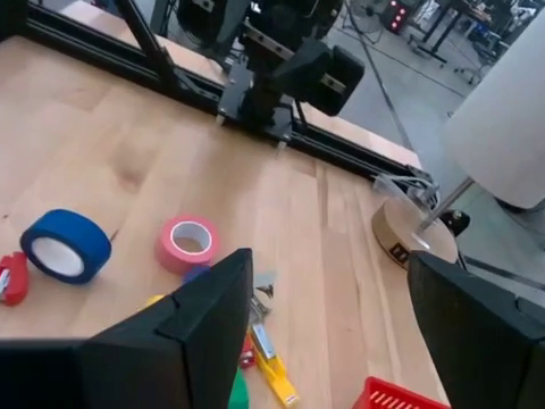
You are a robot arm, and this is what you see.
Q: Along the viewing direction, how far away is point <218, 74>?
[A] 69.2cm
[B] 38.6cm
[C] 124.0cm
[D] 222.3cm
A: A
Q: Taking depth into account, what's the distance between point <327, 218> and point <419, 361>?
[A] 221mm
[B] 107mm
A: A
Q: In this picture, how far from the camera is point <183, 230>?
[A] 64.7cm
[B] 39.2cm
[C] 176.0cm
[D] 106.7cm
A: B
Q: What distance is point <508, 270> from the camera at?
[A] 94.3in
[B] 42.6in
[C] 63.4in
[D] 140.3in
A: A
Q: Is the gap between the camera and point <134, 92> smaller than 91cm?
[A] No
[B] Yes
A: B
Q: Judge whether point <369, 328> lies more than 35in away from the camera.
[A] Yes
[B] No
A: B
